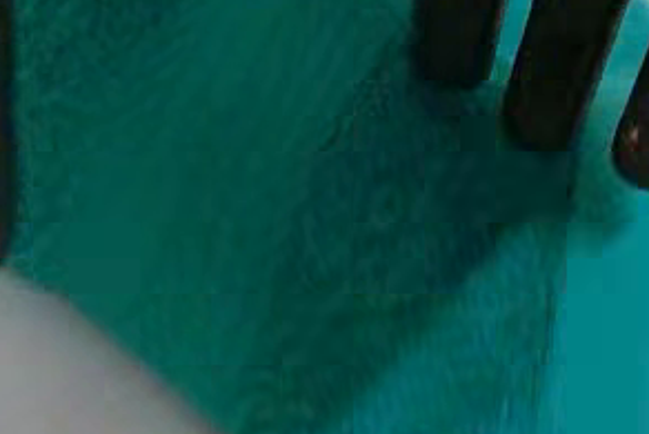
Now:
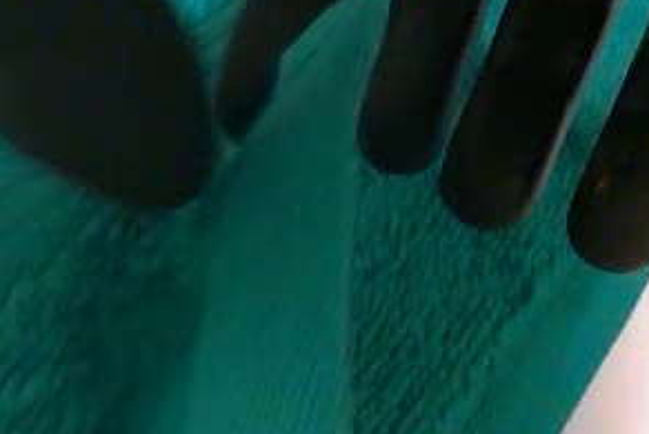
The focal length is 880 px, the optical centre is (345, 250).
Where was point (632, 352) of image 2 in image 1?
out of view
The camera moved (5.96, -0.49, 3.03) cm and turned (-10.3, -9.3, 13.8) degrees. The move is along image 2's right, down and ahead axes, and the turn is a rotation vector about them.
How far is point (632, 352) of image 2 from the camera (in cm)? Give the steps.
Match in image 1: out of view, so can't triangulate
Depth by eye: about 16.4 cm
